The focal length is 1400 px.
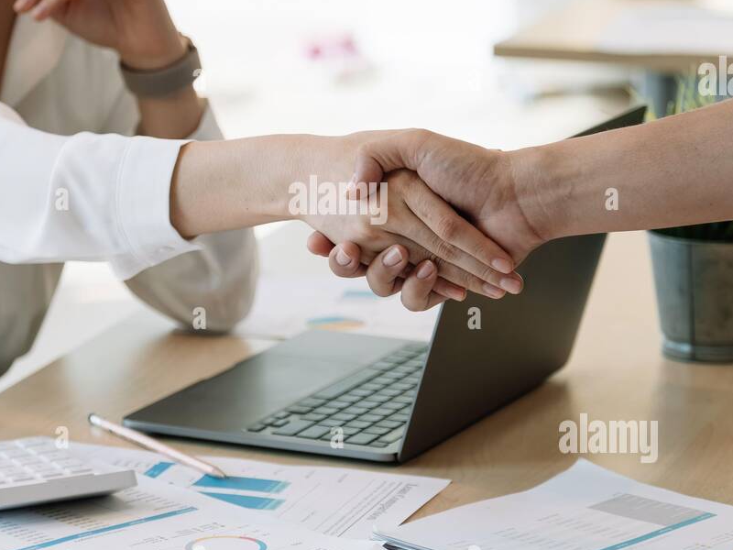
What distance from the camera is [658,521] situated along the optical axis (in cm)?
100

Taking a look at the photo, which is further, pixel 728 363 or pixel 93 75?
pixel 93 75

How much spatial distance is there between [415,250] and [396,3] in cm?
421

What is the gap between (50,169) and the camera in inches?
45.5

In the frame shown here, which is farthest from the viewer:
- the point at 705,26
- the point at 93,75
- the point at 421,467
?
the point at 705,26

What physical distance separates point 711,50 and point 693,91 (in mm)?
766

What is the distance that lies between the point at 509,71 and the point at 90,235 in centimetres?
416

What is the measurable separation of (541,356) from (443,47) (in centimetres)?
417

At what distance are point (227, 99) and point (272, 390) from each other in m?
3.91

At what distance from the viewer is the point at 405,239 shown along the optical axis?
4.14 feet

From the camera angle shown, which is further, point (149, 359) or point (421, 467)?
point (149, 359)

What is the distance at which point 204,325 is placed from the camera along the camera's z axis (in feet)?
4.85

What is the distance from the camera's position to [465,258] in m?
1.20

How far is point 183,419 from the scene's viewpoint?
3.94ft

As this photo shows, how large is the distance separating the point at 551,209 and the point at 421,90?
4.09 m

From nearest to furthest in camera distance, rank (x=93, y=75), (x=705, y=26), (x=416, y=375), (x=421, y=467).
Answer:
(x=421, y=467)
(x=416, y=375)
(x=93, y=75)
(x=705, y=26)

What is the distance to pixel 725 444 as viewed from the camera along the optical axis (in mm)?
1151

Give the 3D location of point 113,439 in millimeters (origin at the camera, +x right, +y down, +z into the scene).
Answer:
(-215, 139, 1187)

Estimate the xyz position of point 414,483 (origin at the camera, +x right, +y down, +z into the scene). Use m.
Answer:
(0.04, 0.16, 1.08)

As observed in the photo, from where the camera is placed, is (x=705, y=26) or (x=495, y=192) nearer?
(x=495, y=192)

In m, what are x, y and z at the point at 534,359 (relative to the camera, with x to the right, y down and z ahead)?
(0.15, 0.08, 1.27)

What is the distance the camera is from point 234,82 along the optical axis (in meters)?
5.40

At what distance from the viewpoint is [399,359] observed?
135 centimetres
